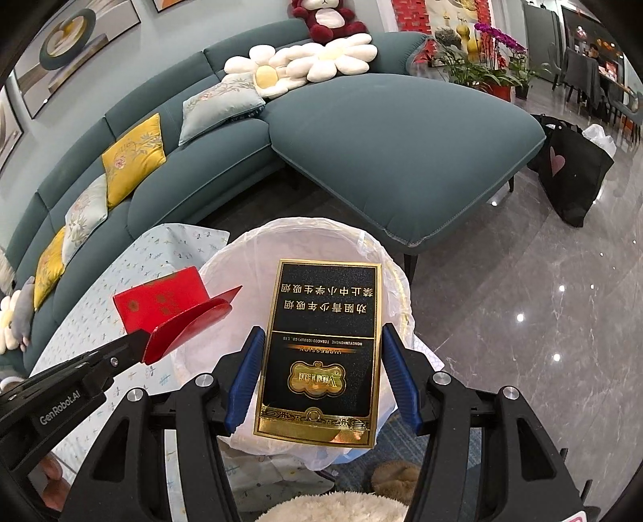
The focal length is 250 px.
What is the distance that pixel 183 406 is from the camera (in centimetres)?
6.0

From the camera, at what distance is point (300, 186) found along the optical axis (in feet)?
3.792

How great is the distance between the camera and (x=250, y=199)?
1203mm

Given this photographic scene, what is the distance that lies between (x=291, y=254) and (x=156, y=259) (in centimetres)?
27.7

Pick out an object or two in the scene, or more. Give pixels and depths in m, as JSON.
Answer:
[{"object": "cigarette carton", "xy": [325, 345], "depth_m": 0.111}]

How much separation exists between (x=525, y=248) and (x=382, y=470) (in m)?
0.819

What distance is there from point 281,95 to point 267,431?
1.357m

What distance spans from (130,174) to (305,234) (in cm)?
111.8

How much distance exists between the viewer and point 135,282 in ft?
1.225

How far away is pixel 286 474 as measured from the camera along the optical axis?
0.661 feet

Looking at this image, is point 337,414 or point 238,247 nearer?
point 337,414

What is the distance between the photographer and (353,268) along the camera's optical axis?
12.8 centimetres

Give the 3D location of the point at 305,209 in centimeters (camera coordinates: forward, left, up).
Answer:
(105.4, 7.7, 26.5)

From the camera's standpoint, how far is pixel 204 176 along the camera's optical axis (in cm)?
81.6

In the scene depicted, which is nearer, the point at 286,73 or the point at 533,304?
the point at 533,304

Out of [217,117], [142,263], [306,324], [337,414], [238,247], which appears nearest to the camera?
[337,414]

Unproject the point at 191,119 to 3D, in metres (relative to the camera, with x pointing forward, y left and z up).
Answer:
(0.867, 0.602, 0.688)

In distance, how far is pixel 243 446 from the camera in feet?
0.504
